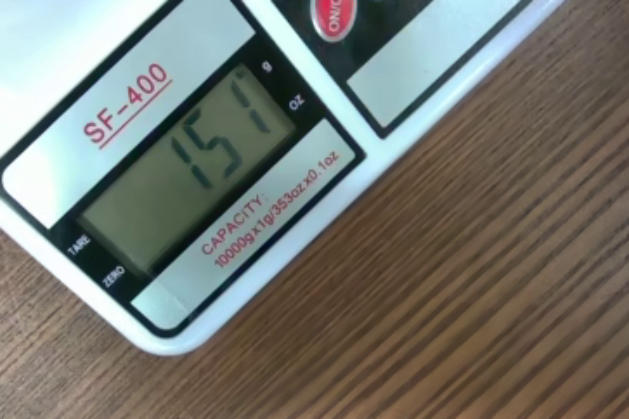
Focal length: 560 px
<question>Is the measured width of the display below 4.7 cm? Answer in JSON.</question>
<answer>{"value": true}</answer>
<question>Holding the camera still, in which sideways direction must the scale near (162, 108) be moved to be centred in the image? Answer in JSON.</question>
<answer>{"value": "right"}</answer>
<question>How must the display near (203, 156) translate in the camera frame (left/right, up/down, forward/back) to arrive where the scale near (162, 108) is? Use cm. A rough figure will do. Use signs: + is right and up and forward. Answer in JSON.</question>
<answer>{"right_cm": -1, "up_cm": 1, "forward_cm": 0}</answer>
